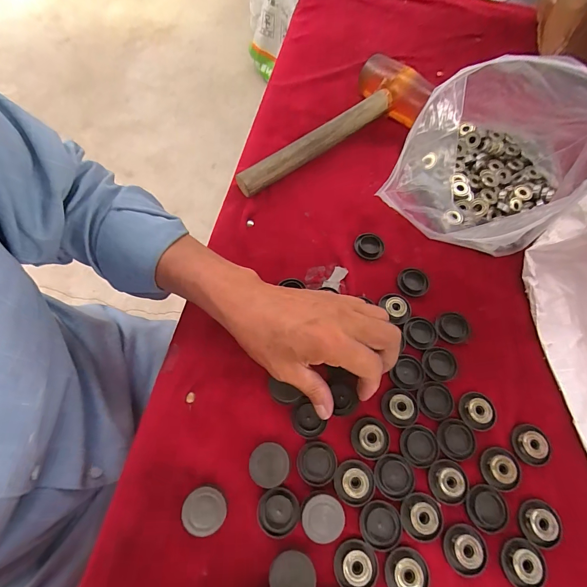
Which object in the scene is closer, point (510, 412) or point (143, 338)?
point (510, 412)

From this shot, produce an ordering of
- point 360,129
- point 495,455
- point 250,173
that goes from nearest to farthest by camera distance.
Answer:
point 495,455, point 250,173, point 360,129

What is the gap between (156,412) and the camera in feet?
0.999

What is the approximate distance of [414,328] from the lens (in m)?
0.345

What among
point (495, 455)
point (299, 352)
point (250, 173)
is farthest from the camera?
point (250, 173)

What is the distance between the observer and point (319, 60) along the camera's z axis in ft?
1.757

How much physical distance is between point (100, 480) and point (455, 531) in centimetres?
32.9

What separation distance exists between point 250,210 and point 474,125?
312 mm

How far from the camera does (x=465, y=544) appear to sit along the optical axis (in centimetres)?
26.5

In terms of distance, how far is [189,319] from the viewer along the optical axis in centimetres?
32.9

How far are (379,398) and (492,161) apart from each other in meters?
0.344

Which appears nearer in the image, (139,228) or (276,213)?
(139,228)

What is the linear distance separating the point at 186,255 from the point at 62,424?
20.5 cm

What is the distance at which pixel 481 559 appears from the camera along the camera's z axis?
261 mm

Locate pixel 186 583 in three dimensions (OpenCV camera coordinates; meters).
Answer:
(-0.079, 0.214, 0.253)

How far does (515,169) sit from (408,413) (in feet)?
1.155

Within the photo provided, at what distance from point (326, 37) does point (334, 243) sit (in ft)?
1.247

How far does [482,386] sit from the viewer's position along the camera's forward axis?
1.065ft

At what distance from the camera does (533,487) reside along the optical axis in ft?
0.961

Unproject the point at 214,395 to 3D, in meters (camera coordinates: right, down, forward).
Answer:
(-0.072, 0.093, 0.313)

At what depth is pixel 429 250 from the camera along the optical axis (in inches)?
15.20

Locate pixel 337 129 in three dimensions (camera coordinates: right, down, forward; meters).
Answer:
(0.053, -0.199, 0.418)

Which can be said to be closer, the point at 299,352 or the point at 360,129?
the point at 299,352
